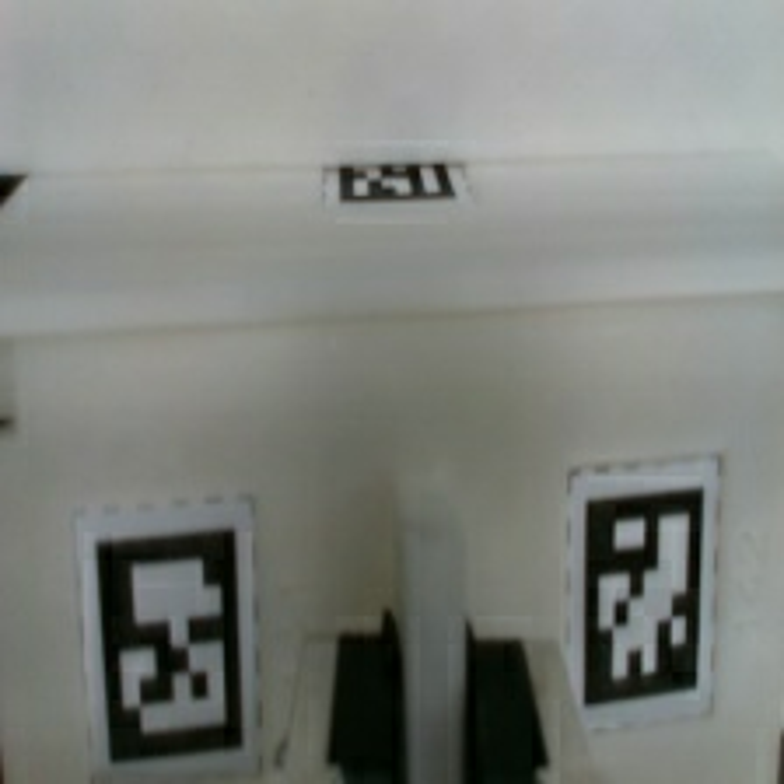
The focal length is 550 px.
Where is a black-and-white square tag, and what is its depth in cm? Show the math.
Location: (166, 593)
Opposite edges: (85, 641), (253, 636)
Size in pixels = √((253 - 85)² + (641 - 636)²) = 168 px
True size ≈ 2.6 cm
Distance = focal length · true size / size in pixels = 550 · 2.6 / 168 = 8.5 cm
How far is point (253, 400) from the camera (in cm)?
8.1
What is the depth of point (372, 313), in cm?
8.0
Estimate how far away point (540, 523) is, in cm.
9.4
